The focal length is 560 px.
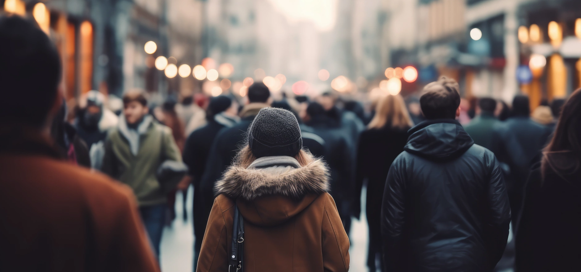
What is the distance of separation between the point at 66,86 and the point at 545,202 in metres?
19.0

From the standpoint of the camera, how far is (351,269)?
7358 mm

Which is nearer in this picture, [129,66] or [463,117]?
[463,117]

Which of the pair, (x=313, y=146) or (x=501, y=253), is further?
(x=313, y=146)

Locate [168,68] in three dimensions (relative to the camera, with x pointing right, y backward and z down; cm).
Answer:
(-574, -2648, -318)

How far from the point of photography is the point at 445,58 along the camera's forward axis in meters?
35.8

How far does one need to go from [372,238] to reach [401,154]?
2.80 metres

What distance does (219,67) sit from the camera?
66.2 meters

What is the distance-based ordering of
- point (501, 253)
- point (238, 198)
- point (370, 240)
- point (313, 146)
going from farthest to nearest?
1. point (370, 240)
2. point (313, 146)
3. point (501, 253)
4. point (238, 198)

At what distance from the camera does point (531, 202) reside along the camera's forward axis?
3.30m

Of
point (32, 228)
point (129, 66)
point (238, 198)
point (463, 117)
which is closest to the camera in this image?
point (32, 228)

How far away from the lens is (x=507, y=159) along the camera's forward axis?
7.30 meters

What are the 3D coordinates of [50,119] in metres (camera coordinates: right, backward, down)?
(-0.67, -1.56, -0.05)

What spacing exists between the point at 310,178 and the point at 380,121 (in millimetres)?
3579

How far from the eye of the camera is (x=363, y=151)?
628cm

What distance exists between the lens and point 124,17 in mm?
26171

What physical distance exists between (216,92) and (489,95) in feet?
81.3

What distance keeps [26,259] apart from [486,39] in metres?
30.0

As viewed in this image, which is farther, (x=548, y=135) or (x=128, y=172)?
(x=548, y=135)

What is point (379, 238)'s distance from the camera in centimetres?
628

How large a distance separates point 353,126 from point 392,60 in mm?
52355

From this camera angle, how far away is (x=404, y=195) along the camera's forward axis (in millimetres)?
3747

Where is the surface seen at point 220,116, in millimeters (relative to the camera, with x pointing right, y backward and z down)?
(-805, -6451, -229)
